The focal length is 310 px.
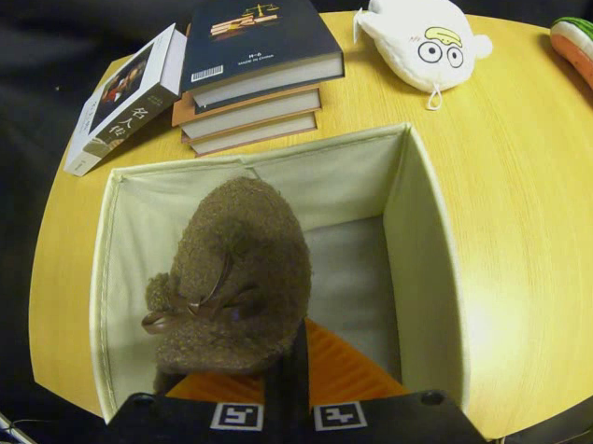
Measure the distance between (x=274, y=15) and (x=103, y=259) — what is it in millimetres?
355

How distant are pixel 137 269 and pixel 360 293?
201 millimetres

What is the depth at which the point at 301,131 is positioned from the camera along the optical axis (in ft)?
1.167

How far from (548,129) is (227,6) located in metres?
0.502

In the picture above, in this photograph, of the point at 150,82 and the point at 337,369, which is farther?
the point at 150,82

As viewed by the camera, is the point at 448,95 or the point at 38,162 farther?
the point at 38,162

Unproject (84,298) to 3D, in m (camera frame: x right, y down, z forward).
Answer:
(-0.291, 0.128, 0.339)

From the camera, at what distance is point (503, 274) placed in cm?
26.8

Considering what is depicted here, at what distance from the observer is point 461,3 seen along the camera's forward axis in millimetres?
452

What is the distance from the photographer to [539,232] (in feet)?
0.887

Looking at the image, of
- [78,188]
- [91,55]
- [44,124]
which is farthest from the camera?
[44,124]

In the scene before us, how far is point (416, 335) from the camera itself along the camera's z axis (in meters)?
0.196

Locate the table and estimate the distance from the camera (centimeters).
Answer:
[526, 159], 29.8 centimeters

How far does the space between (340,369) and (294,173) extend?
13.9 centimetres

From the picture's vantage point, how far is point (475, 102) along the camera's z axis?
0.337 metres

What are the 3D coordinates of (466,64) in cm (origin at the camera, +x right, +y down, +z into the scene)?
(21.5, -21.9, 29.0)

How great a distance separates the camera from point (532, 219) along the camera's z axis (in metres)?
0.277

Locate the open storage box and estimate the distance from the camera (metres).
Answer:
(423,243), 0.170 metres

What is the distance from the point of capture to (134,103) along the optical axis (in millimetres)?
304
